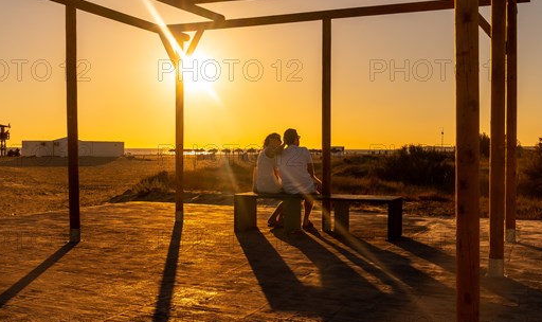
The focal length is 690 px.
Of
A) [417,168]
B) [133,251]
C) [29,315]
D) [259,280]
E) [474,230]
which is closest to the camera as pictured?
[474,230]

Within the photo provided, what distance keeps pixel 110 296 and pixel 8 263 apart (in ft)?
7.10

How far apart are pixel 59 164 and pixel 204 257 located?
6011cm

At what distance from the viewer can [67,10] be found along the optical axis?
8614 millimetres

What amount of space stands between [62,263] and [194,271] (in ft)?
5.02

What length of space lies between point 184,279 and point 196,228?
13.0ft

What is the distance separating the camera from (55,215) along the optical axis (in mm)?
12244

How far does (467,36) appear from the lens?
4150 millimetres

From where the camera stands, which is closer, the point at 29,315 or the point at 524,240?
the point at 29,315

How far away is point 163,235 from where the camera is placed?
9652 millimetres

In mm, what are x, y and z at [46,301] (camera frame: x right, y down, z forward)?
(-1861, 1160, 5646)

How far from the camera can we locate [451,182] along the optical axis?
2414cm

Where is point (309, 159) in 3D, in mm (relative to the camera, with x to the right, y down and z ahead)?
(552, -22, 9806)

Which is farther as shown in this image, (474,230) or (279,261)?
(279,261)

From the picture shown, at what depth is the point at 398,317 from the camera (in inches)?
203

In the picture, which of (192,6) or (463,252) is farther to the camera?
(192,6)

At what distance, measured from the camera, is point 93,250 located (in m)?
8.28

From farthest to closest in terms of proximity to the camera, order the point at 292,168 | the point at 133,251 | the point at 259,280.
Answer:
the point at 292,168 → the point at 133,251 → the point at 259,280

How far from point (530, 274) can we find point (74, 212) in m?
5.54

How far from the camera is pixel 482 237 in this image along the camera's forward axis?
9.54 metres

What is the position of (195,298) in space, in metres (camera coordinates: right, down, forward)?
(-0.64, 1.16, 5.78)

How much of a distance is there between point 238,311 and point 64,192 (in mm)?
25820

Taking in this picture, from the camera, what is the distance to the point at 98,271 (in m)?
6.92
